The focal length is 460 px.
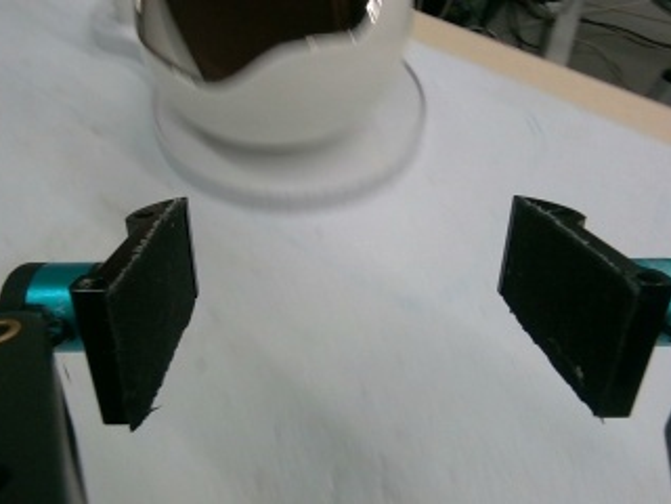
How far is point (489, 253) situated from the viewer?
0.24 meters

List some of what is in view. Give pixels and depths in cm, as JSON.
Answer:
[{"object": "bowl", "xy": [288, 95], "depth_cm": 19.3}]

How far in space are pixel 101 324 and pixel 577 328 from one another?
86 millimetres

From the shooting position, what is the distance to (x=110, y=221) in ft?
0.76

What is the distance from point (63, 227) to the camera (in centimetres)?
22.6

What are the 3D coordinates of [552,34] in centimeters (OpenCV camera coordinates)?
(66.8, -67.1, 143.4)

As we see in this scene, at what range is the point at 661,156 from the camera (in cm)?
28.7

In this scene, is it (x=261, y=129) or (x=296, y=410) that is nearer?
(x=296, y=410)

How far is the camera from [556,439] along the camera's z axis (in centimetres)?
18.5

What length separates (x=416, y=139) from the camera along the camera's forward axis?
0.882 ft

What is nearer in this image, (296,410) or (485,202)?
(296,410)

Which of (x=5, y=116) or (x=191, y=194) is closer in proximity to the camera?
(x=191, y=194)

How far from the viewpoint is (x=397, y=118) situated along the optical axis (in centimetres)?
27.4

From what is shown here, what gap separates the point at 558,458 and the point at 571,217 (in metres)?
0.13

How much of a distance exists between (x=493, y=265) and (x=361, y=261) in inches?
2.61

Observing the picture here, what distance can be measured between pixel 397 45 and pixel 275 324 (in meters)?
0.14

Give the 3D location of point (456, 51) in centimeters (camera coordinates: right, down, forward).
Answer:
(9.6, -16.0, 36.8)

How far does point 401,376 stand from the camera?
0.641 feet
